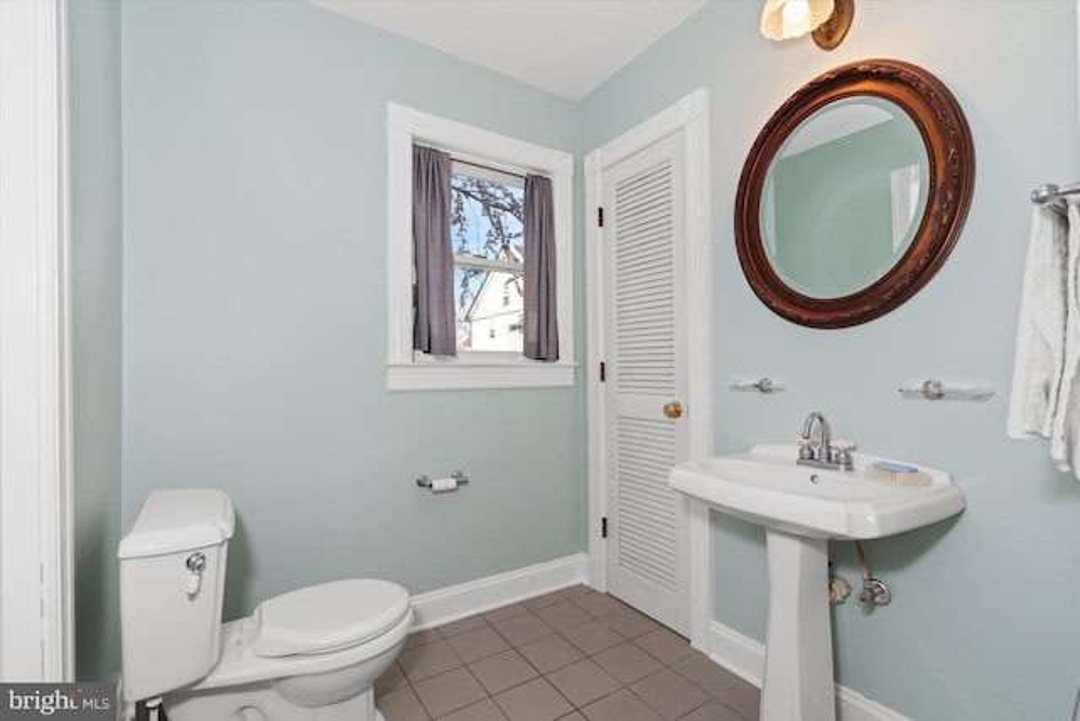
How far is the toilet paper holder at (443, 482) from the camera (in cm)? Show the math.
Endpoints: (416, 484), (468, 479)
Physical size ≈ 23.7 cm
Size in the image = √((468 − 416)² + (484 − 479)²) = 52 px
Focal length ≈ 490 px
Distance from the camera = focal length × physical size / size in the image = 490 × 23.7 / 52 = 223.3 cm
